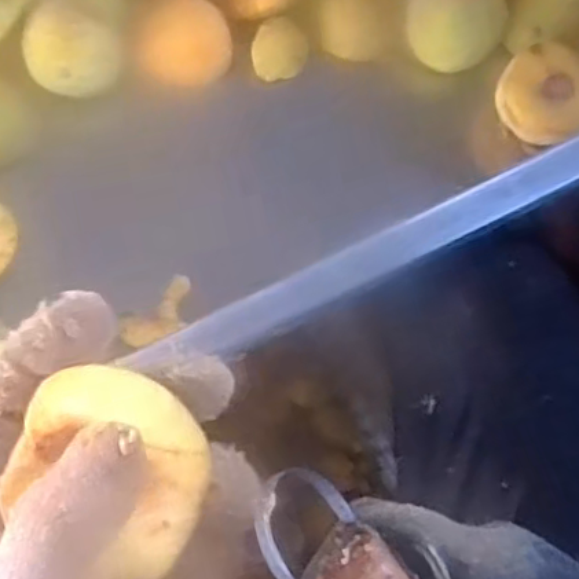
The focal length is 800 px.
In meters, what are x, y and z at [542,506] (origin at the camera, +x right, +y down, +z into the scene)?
(0.119, 0.102, 0.385)

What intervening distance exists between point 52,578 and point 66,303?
80 millimetres

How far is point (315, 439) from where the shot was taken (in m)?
0.70

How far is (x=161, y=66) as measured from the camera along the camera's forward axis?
48.0 centimetres

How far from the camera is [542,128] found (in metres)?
0.46

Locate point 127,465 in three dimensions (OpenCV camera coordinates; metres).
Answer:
(-0.042, 0.046, 0.209)

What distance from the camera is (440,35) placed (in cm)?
48.1

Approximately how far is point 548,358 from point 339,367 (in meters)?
0.30

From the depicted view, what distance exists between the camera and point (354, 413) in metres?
0.69

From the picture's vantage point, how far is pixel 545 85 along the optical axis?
46.4cm

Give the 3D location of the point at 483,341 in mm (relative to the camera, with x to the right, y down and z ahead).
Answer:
(98, 26, 409)

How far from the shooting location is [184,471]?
235 millimetres

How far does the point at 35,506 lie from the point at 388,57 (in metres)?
0.40

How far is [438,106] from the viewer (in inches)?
20.33

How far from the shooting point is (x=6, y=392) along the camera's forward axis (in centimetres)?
23.2

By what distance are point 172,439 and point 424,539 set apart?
7.7cm
